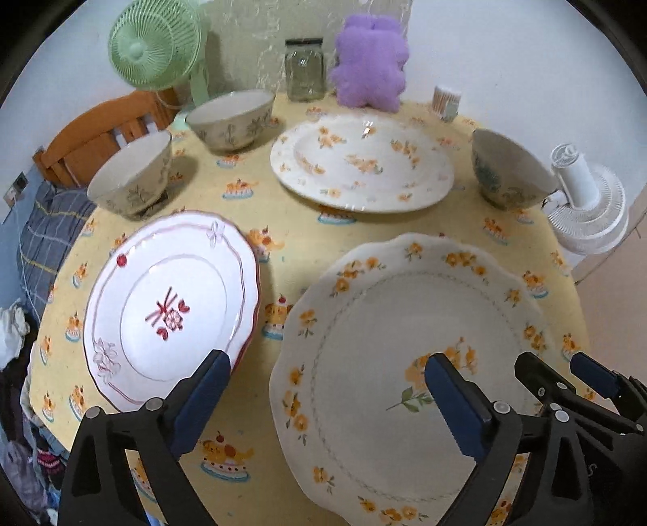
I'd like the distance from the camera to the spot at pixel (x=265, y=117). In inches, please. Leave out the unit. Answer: 10.3
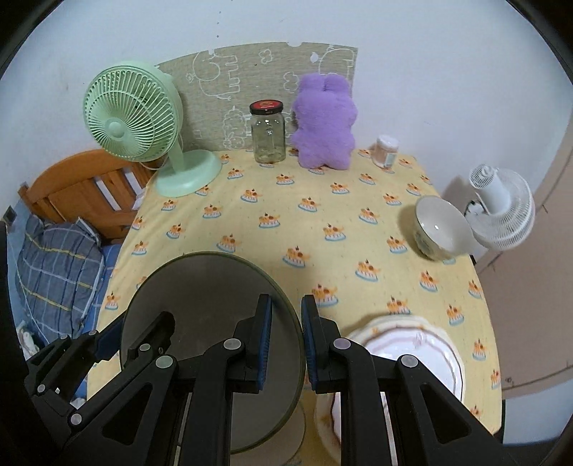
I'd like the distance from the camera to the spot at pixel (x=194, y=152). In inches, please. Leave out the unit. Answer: 20.0
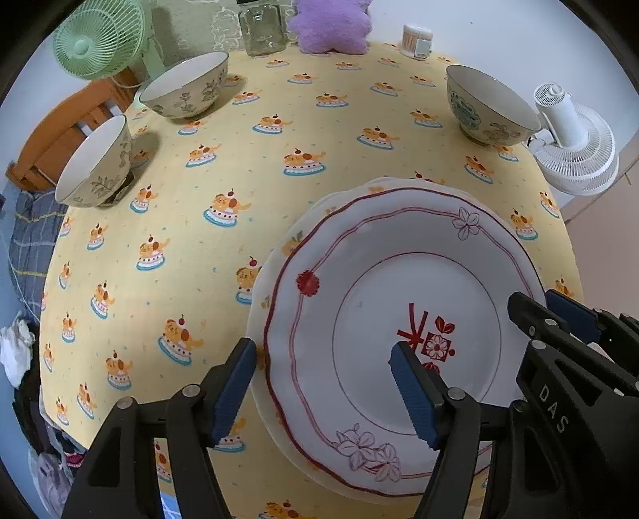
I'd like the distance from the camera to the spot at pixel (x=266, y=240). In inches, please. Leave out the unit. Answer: 7.3
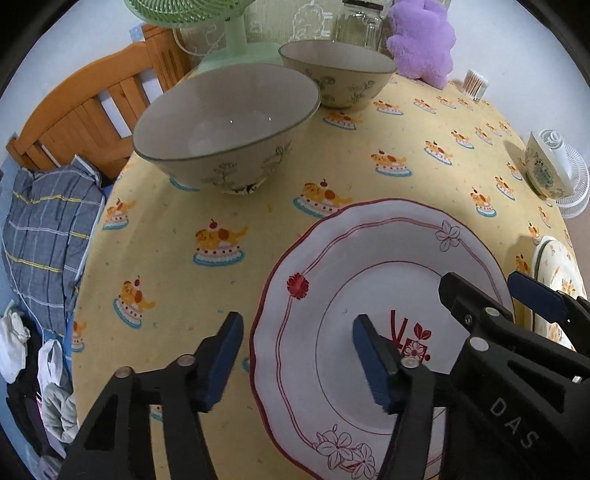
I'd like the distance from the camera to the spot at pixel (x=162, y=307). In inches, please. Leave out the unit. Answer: 5.3
